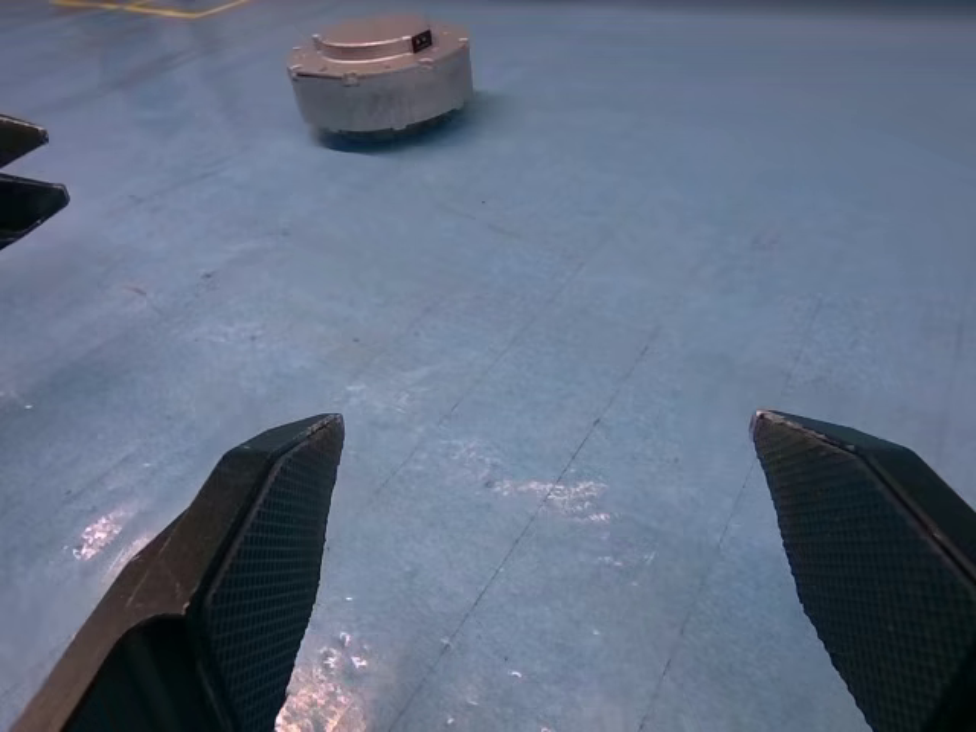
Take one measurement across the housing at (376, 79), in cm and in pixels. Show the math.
Real span ≈ 9.3 cm
Edges: (293, 91), (470, 66)
Apparent span = √((470 − 293)² + (91 − 66)²) = 179 px
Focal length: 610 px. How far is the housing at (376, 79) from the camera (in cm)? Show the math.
Depth = focal length × real span ÷ apparent span = 610 × 9.3 ÷ 179 = 31.7 cm
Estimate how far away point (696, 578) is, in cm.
13.2
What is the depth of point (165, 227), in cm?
27.7
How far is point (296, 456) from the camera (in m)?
0.082
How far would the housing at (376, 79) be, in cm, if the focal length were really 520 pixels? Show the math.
Depth = focal length × real span ÷ apparent span = 520 × 9.3 ÷ 179 = 27.0 cm
